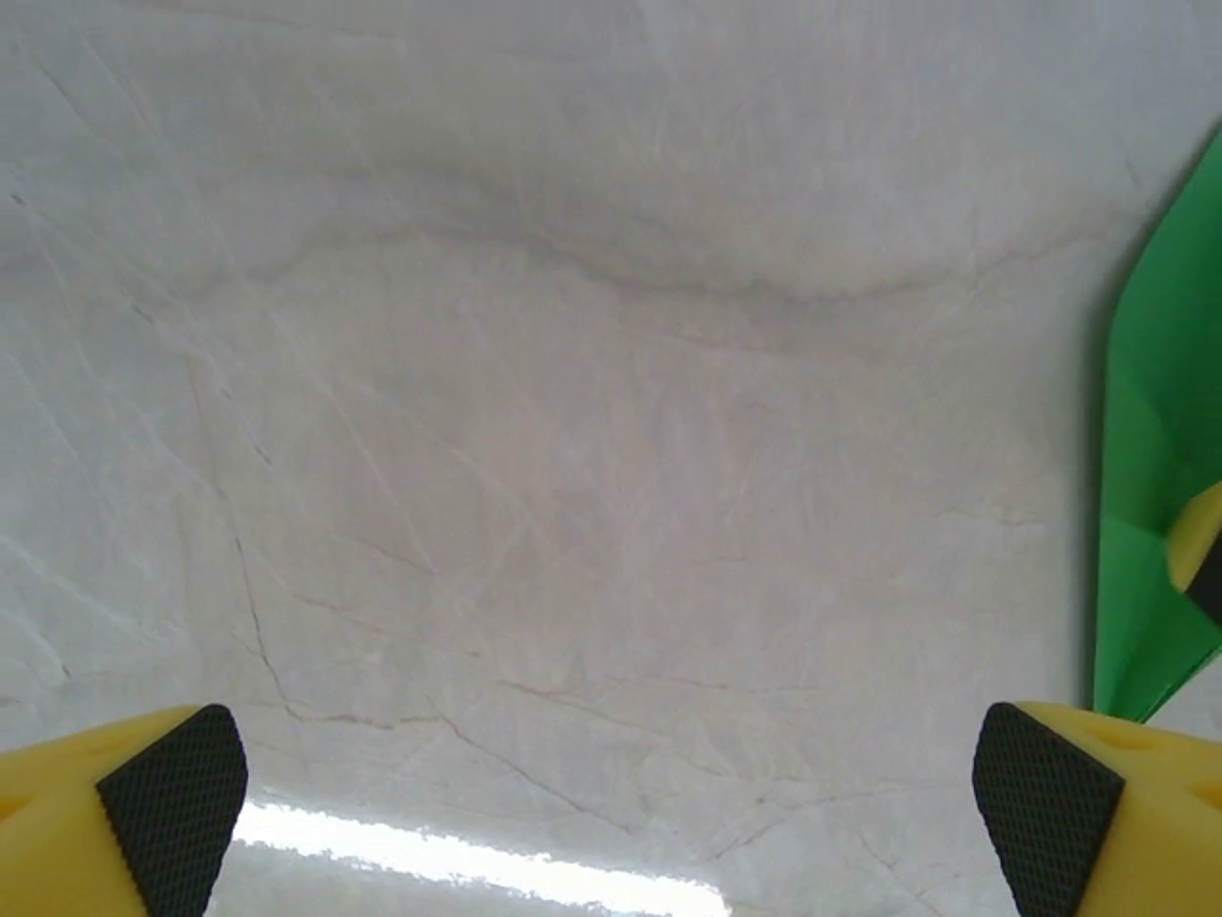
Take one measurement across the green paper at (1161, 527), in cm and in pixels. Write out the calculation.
Real size ~ 15.7 cm
Edge pixels: (1155, 710), (1174, 202)
Size in pixels = sqrt((1174 - 1155)**2 + (710 - 202)**2) = 508 px
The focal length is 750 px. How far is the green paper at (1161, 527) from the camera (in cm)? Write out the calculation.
Distance from the camera = focal length * real size / size in pixels = 750 * 15.7 / 508 = 23.2 cm
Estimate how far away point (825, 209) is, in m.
0.203
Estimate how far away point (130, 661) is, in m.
0.165
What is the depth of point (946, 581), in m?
0.219
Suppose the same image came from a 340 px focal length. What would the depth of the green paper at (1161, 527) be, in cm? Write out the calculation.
Distance from the camera = focal length * real size / size in pixels = 340 * 15.7 / 508 = 10.5 cm
